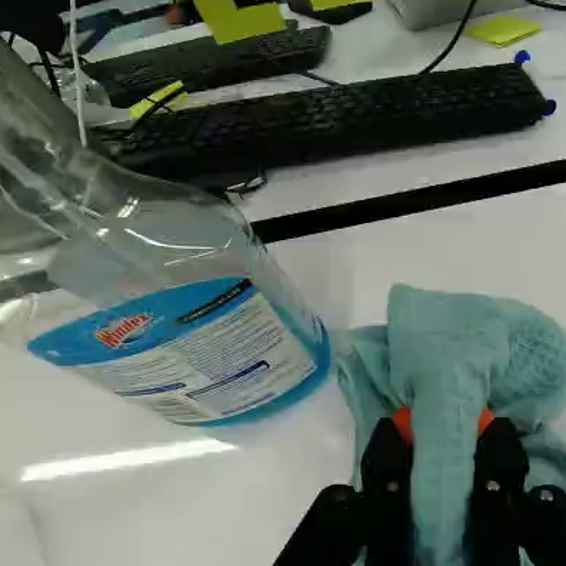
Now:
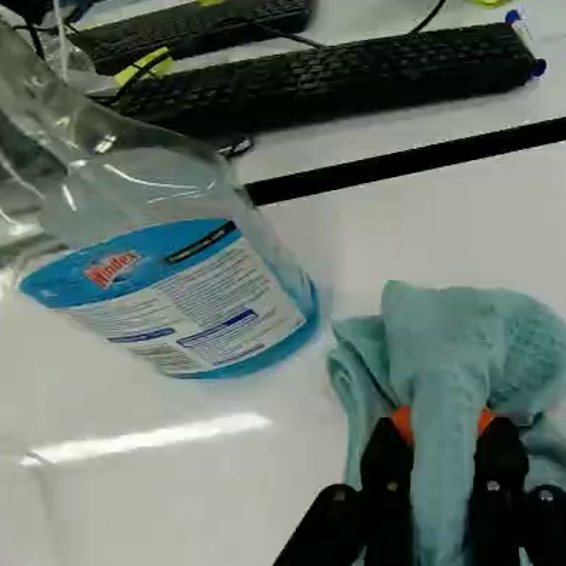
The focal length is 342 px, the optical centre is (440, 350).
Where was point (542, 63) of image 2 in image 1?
[552, 103]
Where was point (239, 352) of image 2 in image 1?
[248, 401]
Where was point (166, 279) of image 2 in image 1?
[178, 338]
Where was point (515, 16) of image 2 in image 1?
[524, 56]
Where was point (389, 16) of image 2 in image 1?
[401, 53]
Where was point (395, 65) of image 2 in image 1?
[408, 105]
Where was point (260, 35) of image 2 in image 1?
[274, 71]
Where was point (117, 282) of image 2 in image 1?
[128, 342]
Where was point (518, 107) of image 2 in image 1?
[529, 146]
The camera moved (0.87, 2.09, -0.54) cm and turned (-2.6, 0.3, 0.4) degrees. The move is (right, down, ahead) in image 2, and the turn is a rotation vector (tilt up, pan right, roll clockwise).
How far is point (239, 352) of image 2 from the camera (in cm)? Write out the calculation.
Match in image 1: (248, 401)
Lens distortion: small
Corrected for the turn = (248, 401) rotated by (2.6, -0.3, -0.4) degrees = (247, 387)
Disparity in y = 387 - 352 = 35 px
Pixels from centre = 387 - 350 = 37 px
Depth = (focal length × move down - pixels from centre × move ahead) / disparity = (342 × 2.09 - 37 × (-0.54)) / 35 = (714.78 - (-19.98)) / 35 = 734.76 / 35 = 21.0 cm
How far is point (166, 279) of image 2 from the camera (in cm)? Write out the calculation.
Match in image 1: (178, 338)
Lens distortion: small
Corrected for the turn = (178, 338) rotated by (2.6, -0.3, -0.4) degrees = (174, 324)
Disparity in y = 324 - 279 = 45 px
Pixels from centre = 324 - 350 = -26 px
Depth = (focal length × move down - pixels from centre × move ahead) / disparity = (342 × 2.09 - (-26) × (-0.54)) / 45 = (714.78 - 14.04) / 45 = 700.74 / 45 = 15.6 cm
